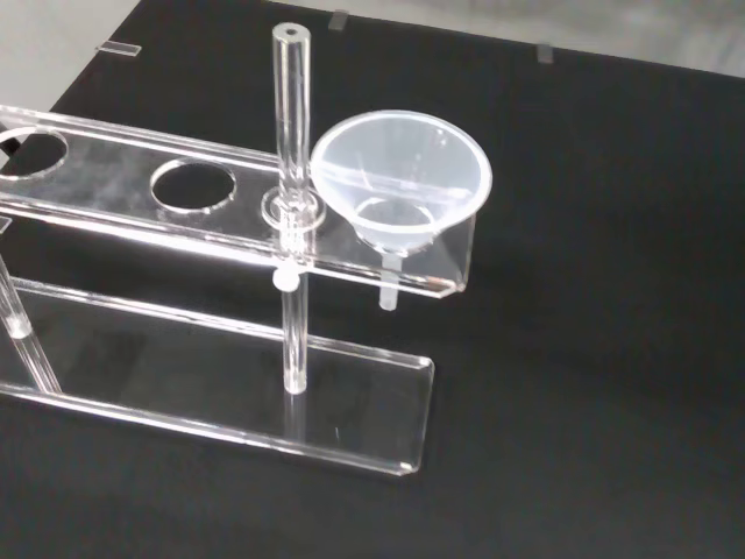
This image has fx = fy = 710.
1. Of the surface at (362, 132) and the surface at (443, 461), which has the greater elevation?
It's the surface at (362, 132).
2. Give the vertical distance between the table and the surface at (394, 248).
Its height is 18.7cm.
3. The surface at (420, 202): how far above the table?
Its height is 19.5cm.
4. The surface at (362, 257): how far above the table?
It's 18.0cm up.
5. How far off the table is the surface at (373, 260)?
It's 18.0cm up.
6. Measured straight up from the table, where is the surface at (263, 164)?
Its height is 18.4cm.
